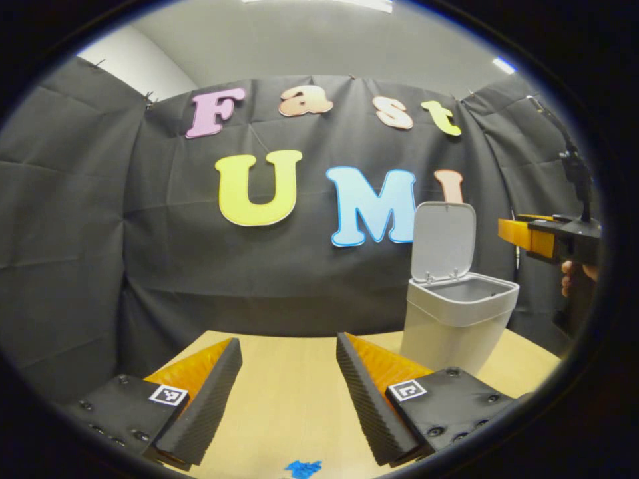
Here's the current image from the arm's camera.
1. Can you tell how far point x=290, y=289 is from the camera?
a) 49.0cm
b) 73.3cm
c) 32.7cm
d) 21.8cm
b
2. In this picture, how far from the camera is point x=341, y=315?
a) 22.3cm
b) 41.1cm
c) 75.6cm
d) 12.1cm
c
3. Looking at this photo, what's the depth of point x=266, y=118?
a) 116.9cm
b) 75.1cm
b
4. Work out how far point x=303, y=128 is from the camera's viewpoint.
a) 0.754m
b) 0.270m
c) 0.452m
a
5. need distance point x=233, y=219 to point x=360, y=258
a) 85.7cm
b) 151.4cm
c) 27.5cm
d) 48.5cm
d
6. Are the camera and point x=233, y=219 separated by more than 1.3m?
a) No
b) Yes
a
